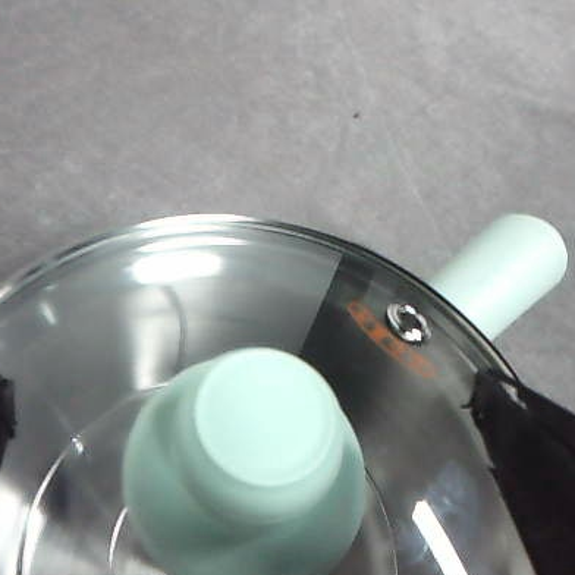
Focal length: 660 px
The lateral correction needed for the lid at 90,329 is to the left.
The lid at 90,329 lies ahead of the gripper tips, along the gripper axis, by 4.6 centimetres.
